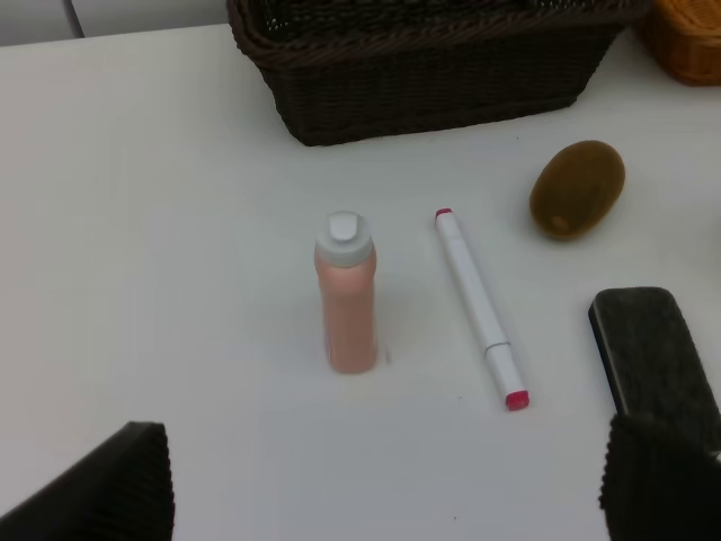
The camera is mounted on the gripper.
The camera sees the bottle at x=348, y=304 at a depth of 37 cm.
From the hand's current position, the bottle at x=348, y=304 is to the left.
